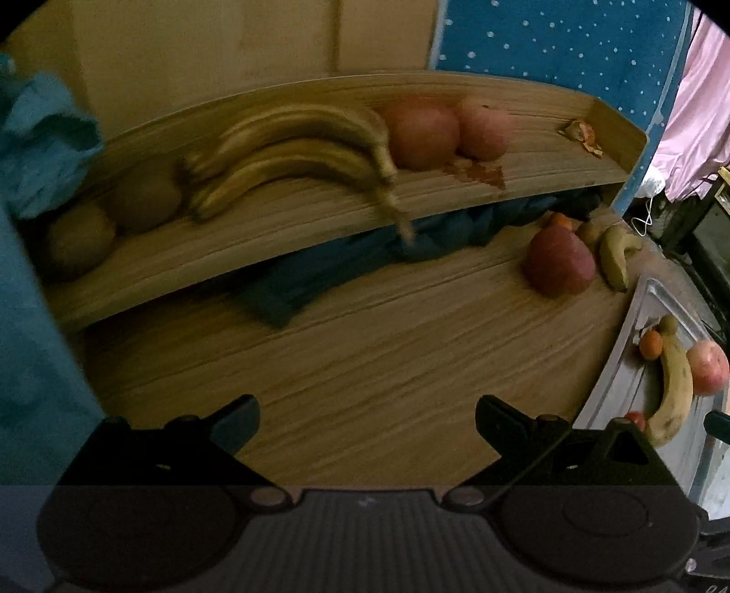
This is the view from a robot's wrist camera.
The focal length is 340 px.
[request] I'd like the distance from the camera to the point at x=601, y=353.
[reply] The camera is 26.5 centimeters from the point at x=601, y=353.
[request] The point at x=397, y=290 — depth?
[reply] It's roughly 28.3 centimeters from the lens.
[request] i need the depth for the point at x=248, y=200
[reply] Estimated at 23.1 centimeters.
[request] Estimate depth: the point at x=237, y=101.
[reply] 20.3 centimeters or so.
[request] How far away does the point at x=134, y=249 sit from the point where this was shot?
[reply] The depth is 20.0 centimeters.
